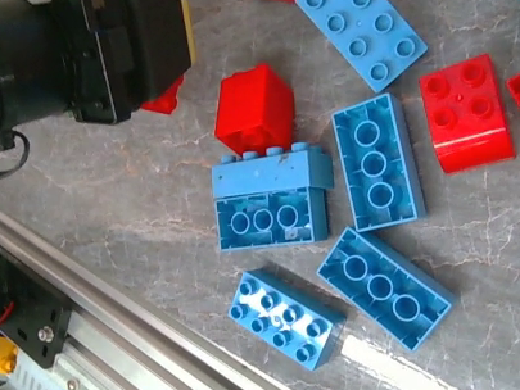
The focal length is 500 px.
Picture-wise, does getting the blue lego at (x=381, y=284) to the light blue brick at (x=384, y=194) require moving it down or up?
up
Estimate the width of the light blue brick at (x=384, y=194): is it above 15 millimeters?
yes
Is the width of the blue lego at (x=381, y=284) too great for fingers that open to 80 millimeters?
no
